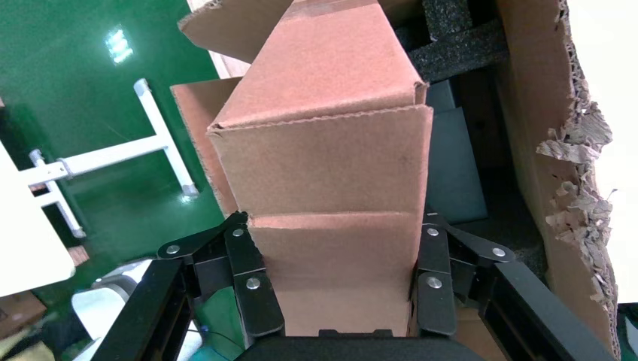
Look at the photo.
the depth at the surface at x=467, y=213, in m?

The surface at x=467, y=213 sits about 0.496 meters away.

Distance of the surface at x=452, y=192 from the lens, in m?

Looks like 0.492 meters.

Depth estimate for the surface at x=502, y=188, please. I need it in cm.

Its depth is about 50.1 centimeters.

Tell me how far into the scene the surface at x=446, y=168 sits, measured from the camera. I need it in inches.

18.9 inches from the camera.

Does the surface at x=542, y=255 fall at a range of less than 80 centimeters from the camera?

yes

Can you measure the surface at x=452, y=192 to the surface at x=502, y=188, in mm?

Straight line: 82 millimeters.

